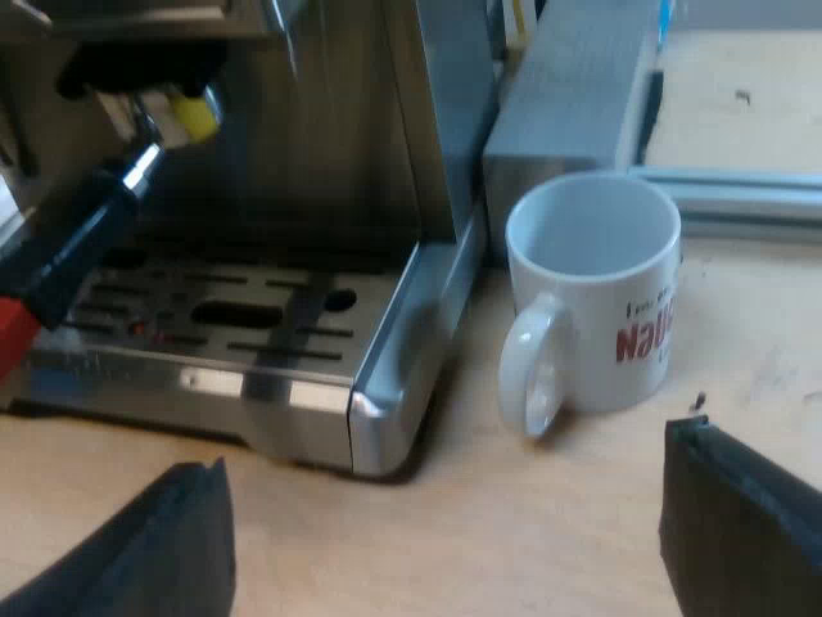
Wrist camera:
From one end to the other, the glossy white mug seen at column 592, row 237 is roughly 12.4 centimetres.
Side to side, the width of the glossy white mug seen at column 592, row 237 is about 7.5 centimetres.
